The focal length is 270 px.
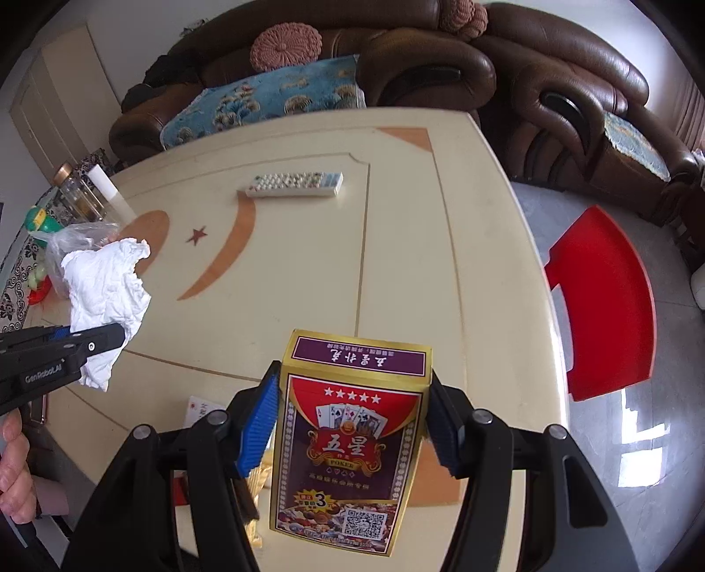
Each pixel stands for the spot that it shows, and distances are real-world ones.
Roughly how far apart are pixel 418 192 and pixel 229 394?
0.328 metres

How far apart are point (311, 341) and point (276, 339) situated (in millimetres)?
157

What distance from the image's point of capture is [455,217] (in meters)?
0.304

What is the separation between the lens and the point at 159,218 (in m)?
0.393

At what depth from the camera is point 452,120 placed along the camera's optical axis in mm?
436

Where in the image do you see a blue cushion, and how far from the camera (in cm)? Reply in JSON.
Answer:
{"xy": [269, 100], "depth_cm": 77.7}

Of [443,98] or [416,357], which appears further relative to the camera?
[443,98]

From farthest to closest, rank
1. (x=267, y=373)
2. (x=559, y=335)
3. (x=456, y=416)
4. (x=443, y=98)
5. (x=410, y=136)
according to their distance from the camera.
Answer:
(x=443, y=98)
(x=410, y=136)
(x=559, y=335)
(x=267, y=373)
(x=456, y=416)

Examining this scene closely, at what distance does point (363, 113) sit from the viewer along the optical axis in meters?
0.476

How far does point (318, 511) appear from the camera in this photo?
8.9cm

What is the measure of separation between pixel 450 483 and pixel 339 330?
172 millimetres

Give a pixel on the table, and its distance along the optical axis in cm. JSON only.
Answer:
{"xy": [475, 273], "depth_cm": 26.4}

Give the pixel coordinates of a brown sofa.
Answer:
[439, 65]

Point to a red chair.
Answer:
[604,298]

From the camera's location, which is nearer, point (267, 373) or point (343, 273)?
point (267, 373)

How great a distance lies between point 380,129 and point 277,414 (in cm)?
49.5

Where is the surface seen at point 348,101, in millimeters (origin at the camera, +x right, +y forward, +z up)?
(-3, 742, 664)

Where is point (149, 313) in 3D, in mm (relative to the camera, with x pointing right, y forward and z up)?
(-267, 290, -22)

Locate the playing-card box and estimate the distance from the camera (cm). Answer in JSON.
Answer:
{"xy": [348, 444], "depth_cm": 9.3}

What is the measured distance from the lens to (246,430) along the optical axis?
70 millimetres

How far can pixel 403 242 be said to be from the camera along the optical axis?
0.293m

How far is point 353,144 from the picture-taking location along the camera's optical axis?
410mm
